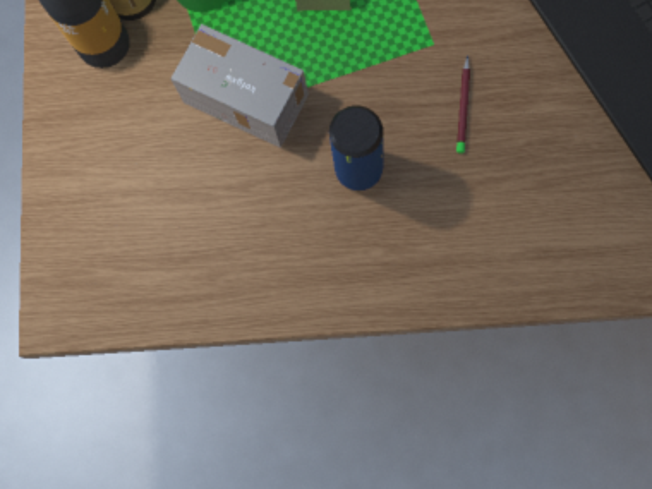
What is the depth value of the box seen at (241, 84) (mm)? 1064 millimeters
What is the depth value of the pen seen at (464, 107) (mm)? 1116 millimeters
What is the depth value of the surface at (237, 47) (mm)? 1073 millimeters
